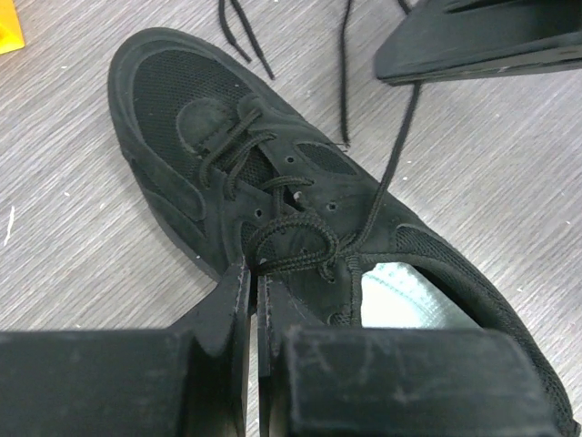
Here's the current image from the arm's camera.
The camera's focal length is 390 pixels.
The z-distance from the camera to pixel (x=333, y=223) is 0.164 metres.
The z-distance from the camera to pixel (x=460, y=409) is 0.031 metres.
The z-distance from the camera to pixel (x=351, y=25) is 0.278 metres.
The z-distance from the camera to pixel (x=82, y=159) is 0.251 metres.
The z-distance from the camera to pixel (x=427, y=256) is 0.168 metres.
The z-distance from the camera to pixel (x=191, y=324) is 0.083 metres.
